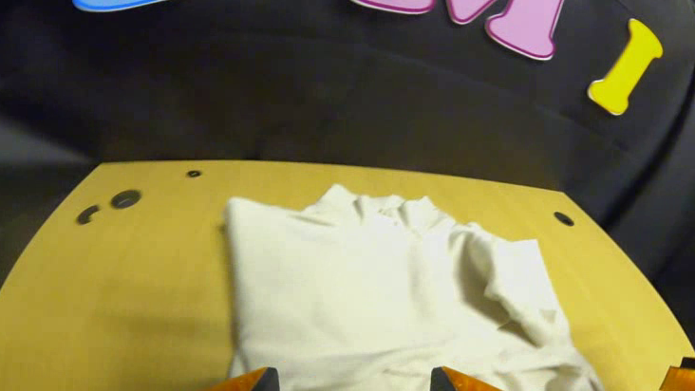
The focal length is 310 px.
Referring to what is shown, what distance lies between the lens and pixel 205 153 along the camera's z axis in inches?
19.52

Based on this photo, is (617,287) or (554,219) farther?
(554,219)

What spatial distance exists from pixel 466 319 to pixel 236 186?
383 mm

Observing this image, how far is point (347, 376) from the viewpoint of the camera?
20.5cm

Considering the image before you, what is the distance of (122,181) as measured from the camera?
1.424 feet

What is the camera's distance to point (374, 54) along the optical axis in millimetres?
391

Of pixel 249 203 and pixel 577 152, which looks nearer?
pixel 249 203

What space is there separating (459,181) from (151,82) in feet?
1.916

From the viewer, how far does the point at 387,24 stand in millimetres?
354

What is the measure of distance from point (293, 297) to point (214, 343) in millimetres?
94

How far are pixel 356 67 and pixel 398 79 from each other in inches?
2.59

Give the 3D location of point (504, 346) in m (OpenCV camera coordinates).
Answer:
(0.150, 0.158, 0.226)

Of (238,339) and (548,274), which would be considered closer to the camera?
(238,339)

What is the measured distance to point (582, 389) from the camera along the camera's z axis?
16.4 centimetres

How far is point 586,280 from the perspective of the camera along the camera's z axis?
0.352 meters

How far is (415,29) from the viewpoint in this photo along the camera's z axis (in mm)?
363

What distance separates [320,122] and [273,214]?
20.5cm

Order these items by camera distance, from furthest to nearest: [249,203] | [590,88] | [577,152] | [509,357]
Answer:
[577,152], [590,88], [249,203], [509,357]

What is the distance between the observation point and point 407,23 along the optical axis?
0.354 m

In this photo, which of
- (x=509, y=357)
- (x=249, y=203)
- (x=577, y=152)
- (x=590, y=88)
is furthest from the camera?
(x=577, y=152)

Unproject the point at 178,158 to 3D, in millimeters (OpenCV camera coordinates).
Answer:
(-306, -88, 493)

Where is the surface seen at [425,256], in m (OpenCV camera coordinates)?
(0.095, 0.083, 0.353)

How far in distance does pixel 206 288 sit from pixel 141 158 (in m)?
0.367
